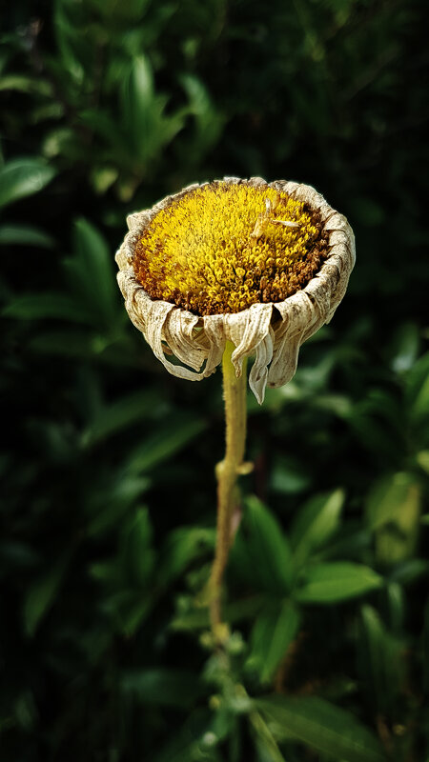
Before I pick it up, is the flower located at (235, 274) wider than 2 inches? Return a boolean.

False

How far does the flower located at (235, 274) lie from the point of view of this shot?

~4.0 inches

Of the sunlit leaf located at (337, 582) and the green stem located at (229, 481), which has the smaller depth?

The green stem

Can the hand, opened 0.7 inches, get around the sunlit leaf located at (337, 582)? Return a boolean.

True

